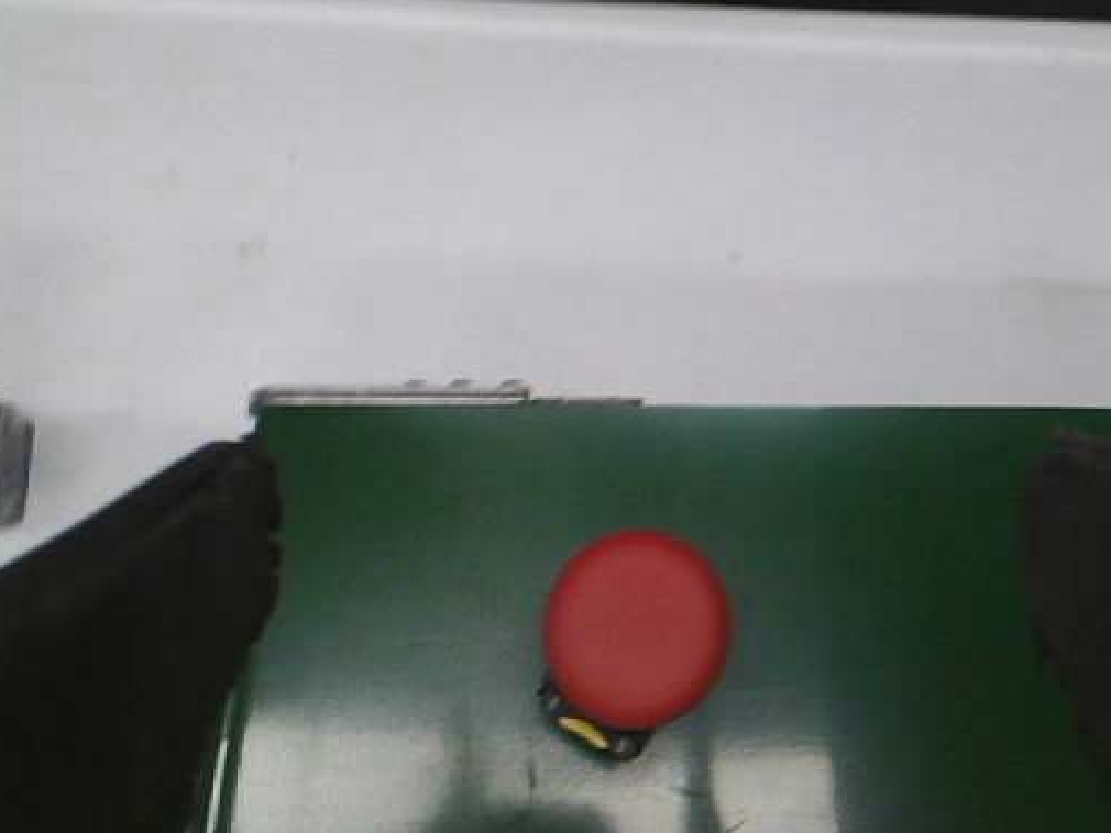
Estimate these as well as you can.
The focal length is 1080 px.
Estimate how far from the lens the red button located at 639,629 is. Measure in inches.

9.3 in.

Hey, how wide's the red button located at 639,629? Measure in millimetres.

41 mm.

